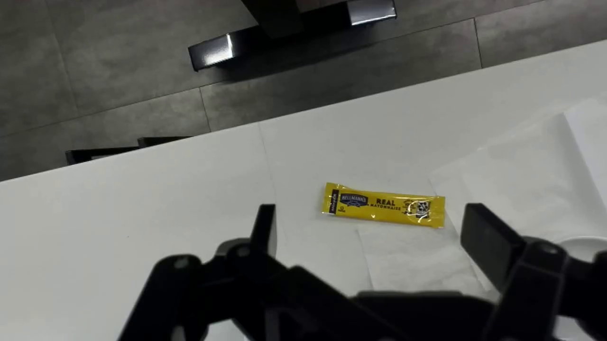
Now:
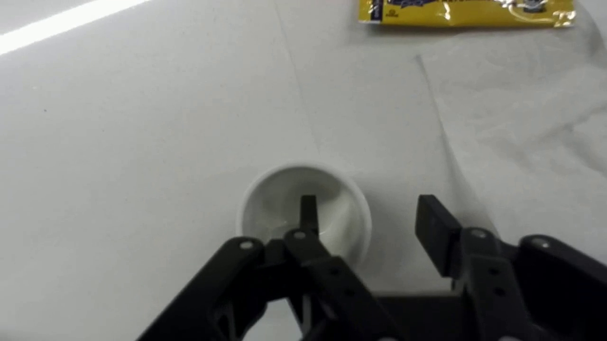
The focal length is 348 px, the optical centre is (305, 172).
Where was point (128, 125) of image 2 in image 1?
[181, 250]
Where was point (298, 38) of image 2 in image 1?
[287, 212]
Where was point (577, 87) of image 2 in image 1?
[446, 259]
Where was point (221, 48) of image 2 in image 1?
[241, 212]
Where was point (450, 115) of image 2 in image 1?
[373, 266]
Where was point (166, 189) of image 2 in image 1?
hidden
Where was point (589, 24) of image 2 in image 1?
[452, 227]
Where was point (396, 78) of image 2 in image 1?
[343, 242]
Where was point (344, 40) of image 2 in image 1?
[314, 217]
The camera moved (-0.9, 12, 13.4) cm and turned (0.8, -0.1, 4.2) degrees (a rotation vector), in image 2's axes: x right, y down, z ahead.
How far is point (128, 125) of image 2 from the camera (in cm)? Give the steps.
In image 1: (181, 250)
Lens distortion: small
Corrected for the turn = (181, 250) rotated by (-0.8, 0.1, -4.2) degrees = (188, 264)
Disparity in y = 264 − 125 = 139 px
Pixels from centre = 264 − 172 = 92 px
Depth = (focal length × move down − pixels from centre × move ahead) ÷ disparity = (348 × 12 − 92 × 13.4) ÷ 139 = (4176 − 1232.8) ÷ 139 = 2943.2 ÷ 139 = 21.2 cm
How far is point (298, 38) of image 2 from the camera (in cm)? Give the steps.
In image 1: (287, 212)
Lens distortion: small
Corrected for the turn = (287, 212) rotated by (-0.8, 0.1, -4.2) degrees = (291, 218)
Disparity in y = 218 − 38 = 180 px
Pixels from centre = 218 − 172 = 46 px
Depth = (focal length × move down − pixels from centre × move ahead) ÷ disparity = (348 × 12 − 46 × 13.4) ÷ 180 = (4176 − 616.4) ÷ 180 = 3559.6 ÷ 180 = 19.8 cm
